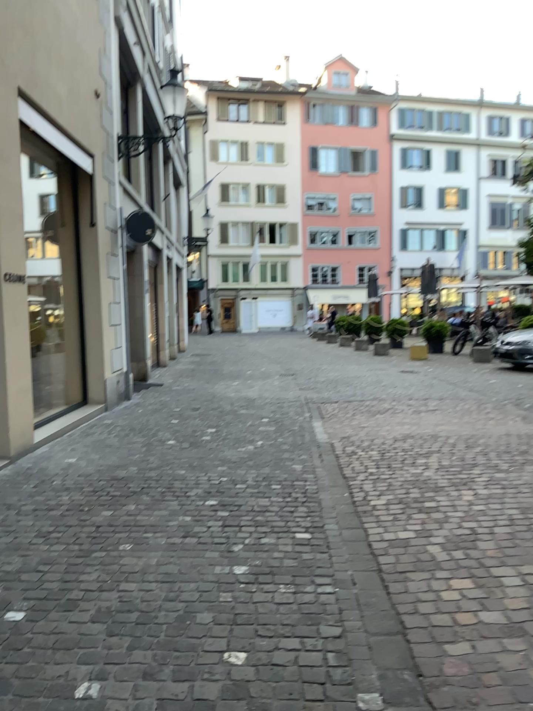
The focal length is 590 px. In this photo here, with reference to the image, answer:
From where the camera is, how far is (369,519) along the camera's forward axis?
376cm

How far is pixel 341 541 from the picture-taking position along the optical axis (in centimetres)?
342

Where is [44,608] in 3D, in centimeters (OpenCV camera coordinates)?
(-99, 116, 264)

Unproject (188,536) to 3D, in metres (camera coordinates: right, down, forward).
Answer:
(-0.45, 1.11, 3.49)

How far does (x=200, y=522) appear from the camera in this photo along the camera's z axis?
3.73 m

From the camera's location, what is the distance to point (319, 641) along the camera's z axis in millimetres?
2385

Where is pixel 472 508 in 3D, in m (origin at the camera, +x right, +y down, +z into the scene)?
(1.33, 1.04, 3.82)

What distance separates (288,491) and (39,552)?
5.99 feet

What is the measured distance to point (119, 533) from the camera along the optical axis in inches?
139

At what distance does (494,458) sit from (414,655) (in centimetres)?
285

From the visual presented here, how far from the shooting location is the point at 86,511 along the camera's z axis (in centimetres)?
391

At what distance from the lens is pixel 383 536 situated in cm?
346

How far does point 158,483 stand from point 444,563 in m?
2.28

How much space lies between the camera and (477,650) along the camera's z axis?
2279mm

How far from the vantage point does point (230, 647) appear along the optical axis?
7.68ft
